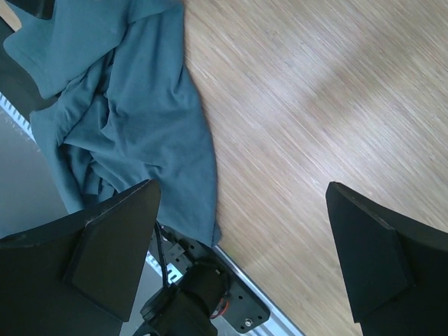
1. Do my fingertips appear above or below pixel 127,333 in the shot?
above
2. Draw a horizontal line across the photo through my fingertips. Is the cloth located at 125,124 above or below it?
above
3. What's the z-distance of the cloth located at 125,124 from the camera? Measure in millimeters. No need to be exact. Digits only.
380
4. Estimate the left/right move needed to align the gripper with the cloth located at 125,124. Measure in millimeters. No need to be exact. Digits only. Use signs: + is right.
-152
